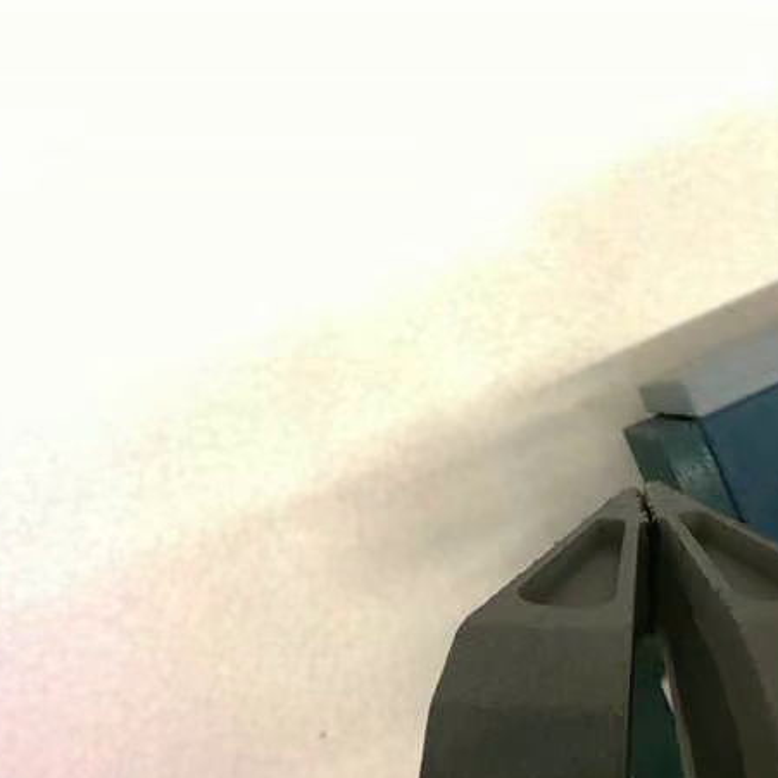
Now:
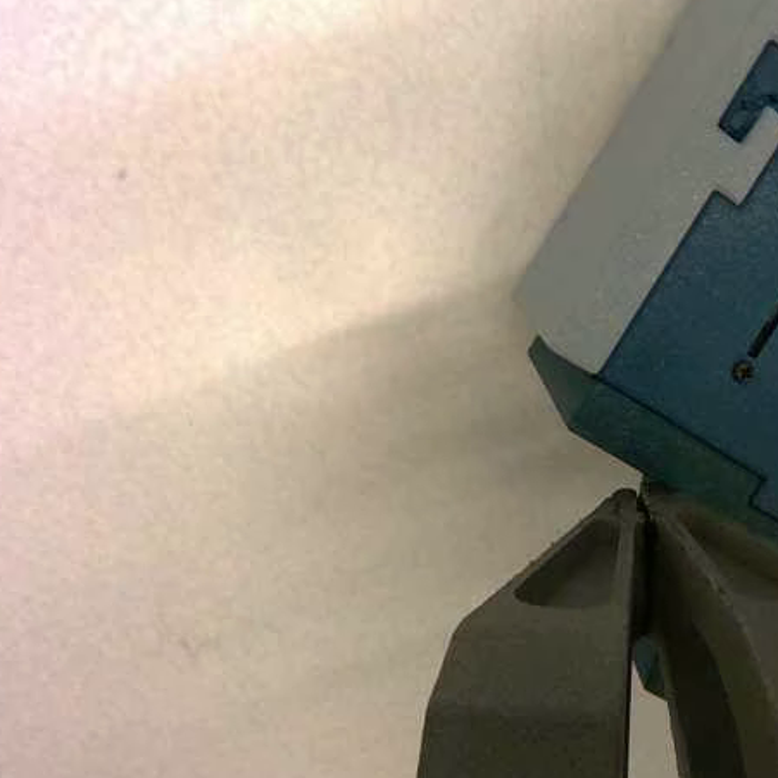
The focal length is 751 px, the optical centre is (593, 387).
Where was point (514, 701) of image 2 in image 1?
on the gripper
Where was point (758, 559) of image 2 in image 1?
on the gripper
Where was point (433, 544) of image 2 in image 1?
out of view
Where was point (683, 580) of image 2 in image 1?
on the gripper
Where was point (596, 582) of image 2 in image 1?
on the gripper
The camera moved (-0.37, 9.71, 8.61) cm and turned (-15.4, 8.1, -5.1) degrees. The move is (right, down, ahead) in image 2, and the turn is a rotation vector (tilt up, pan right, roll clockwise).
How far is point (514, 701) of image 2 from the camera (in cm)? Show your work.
Match in image 1: it moves with the camera, so can't triangulate
Depth by eye ≈ 7.0 cm
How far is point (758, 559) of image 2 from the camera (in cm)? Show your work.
Match in image 1: it moves with the camera, so can't triangulate
Depth by eye ≈ 9.9 cm
